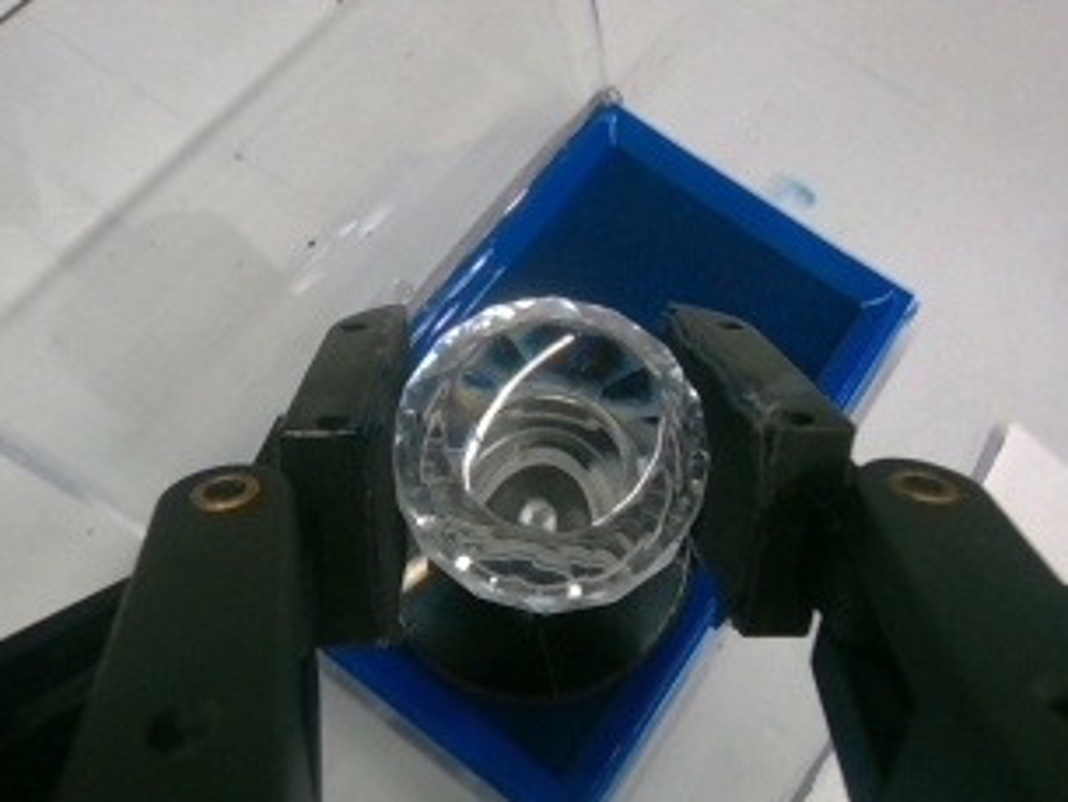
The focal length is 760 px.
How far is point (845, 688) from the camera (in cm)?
7.5
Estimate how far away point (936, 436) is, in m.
0.17
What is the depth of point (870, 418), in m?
0.17
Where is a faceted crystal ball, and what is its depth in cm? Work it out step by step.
Location: (526, 393)
Edges: (551, 299), (551, 611)
Size in the image = 611 - 299 = 312 px
Physical size ≈ 3.7 cm
Depth = focal length × physical size / size in the image = 760 × 3.7 / 312 = 9.0 cm
